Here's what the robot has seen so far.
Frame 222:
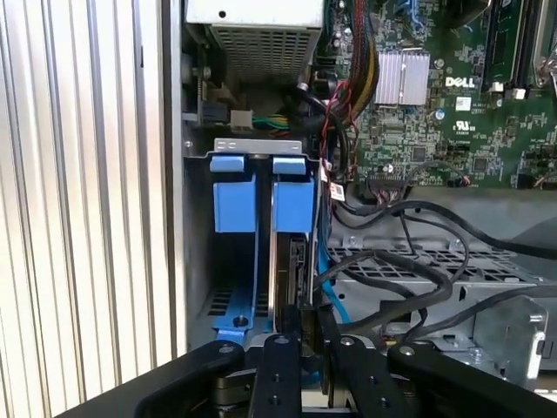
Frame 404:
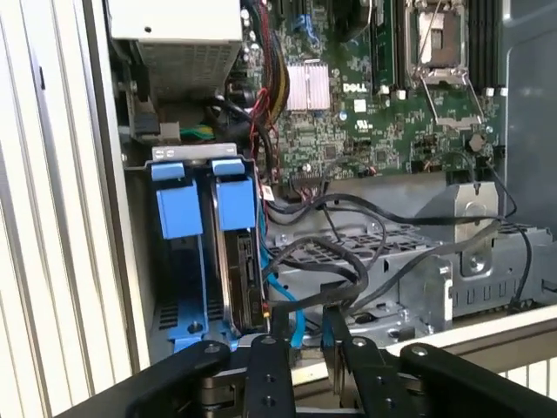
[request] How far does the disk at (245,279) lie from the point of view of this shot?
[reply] Seen from the camera, the disk at (245,279) lies at a depth of 203mm.
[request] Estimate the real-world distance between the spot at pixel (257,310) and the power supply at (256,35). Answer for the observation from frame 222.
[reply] The distance of the spot at pixel (257,310) from the power supply at (256,35) is about 163mm.
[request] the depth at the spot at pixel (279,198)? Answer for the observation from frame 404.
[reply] The spot at pixel (279,198) has a depth from the camera of 346mm.
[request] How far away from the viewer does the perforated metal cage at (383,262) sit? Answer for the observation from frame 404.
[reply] In camera coordinates, the perforated metal cage at (383,262) has a depth of 289mm.
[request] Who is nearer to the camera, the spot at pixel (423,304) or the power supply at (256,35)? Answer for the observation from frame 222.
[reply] In the comparison between the spot at pixel (423,304) and the power supply at (256,35), the closer to the camera is the power supply at (256,35).
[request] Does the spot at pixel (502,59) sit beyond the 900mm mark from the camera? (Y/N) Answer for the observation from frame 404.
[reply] N
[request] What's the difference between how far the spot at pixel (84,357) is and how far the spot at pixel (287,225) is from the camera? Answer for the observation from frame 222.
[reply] Along the optical axis, the spot at pixel (84,357) is offset behind the spot at pixel (287,225) by 172mm.
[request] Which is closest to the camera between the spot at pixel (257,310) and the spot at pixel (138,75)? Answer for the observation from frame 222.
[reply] Of the spot at pixel (257,310) and the spot at pixel (138,75), the camera is closer to the spot at pixel (257,310).
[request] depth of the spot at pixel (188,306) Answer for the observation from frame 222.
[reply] Along the camera's viewing axis, the spot at pixel (188,306) is 186mm out.
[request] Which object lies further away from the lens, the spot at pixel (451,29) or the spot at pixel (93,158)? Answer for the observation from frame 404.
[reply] As for the spot at pixel (451,29) and the spot at pixel (93,158), the farther away is the spot at pixel (451,29).
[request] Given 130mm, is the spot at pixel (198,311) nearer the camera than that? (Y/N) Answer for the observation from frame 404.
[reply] N
